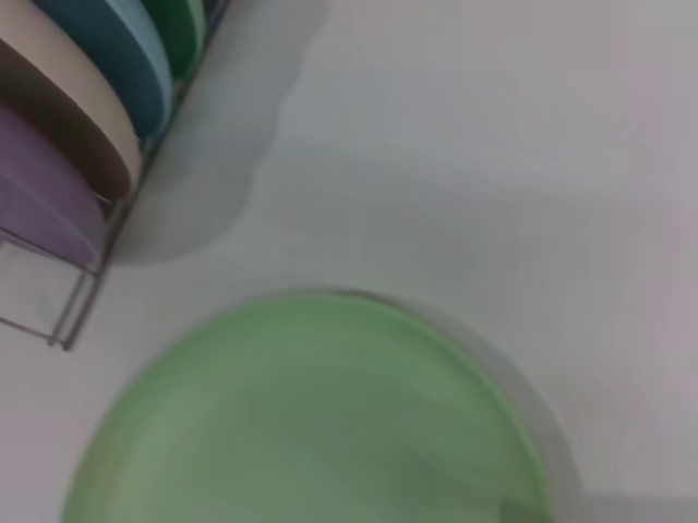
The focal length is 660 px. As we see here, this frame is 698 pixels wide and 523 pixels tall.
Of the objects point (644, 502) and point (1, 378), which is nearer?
point (644, 502)

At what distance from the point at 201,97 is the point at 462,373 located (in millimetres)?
217

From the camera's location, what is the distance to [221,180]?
36.0cm

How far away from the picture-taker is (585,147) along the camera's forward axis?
0.307m

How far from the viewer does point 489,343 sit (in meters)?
0.294

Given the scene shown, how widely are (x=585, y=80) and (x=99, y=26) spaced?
8.62 inches

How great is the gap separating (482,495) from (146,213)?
229 mm

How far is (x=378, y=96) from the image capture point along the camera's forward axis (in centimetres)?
34.6

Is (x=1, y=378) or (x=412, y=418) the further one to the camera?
(x=1, y=378)

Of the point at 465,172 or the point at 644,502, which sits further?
the point at 465,172

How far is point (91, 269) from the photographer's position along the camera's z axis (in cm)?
36.2

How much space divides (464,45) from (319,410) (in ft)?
0.644

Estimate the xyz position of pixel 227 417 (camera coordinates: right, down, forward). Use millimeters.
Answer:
(-62, 74, 318)

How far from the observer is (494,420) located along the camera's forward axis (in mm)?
281

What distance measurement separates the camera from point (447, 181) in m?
0.322

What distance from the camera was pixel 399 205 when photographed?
0.325 meters

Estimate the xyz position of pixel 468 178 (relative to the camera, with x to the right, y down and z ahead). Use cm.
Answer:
(5.4, -4.1, 31.9)

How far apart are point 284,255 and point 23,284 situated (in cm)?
16.1

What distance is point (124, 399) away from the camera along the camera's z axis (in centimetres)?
33.2

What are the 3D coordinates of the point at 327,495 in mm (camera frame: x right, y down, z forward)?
(-13, 103, 294)

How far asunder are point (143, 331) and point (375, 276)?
0.421 ft
